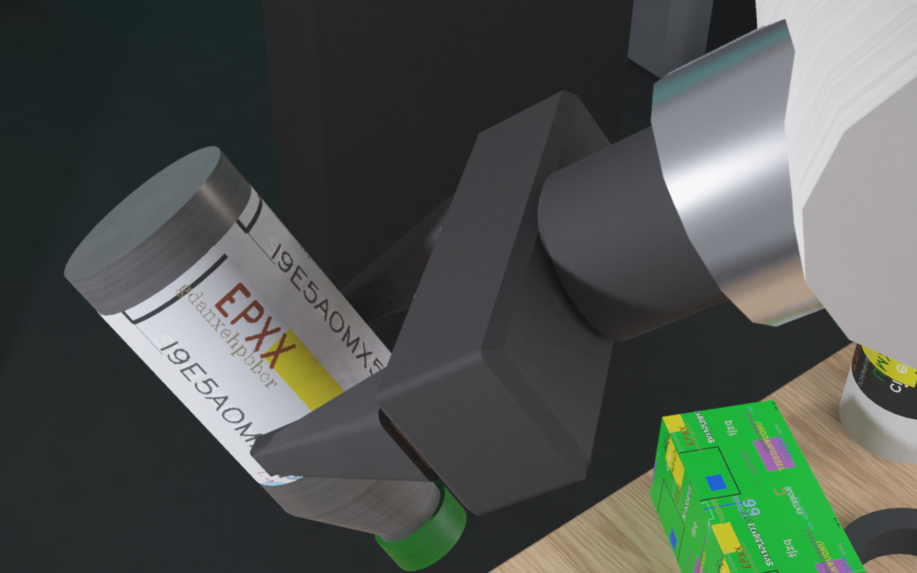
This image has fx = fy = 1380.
Question: dist the bottle near (250, 339) to the spot at pixel (108, 487)? (Unit: feet) Reply in plain English.
Answer: About 5.5 ft.

Question: Work out how far the spot at pixel (152, 406) is from the camera's viewpoint. (Unit: feet) Reply in plain English.
Answer: The camera is 7.0 ft from the spot at pixel (152, 406).

Question: Tell me the distance from the viewpoint to the bottle near (250, 339). (Unit: feet) Reply in plain English.
Answer: That's 1.3 ft.

Question: Can you tell how far the spot at pixel (210, 414) is from the camera? (Unit: feet) Reply in plain English.
Answer: Looks like 1.4 ft.

Question: what is distance of the spot at pixel (840, 543) to the camera
(Unit: feet) Reply in plain English.
Answer: Approximately 2.4 ft.

Question: please estimate depth for the spot at pixel (108, 487)
(Unit: feet) Reply in plain English.
Answer: I'd say 6.6 ft.

Question: What's the length of the vector from the spot at pixel (306, 230) to the spot at pixel (839, 339)? (Unit: feet) Reply in plain English.
Answer: Close to 2.9 ft.

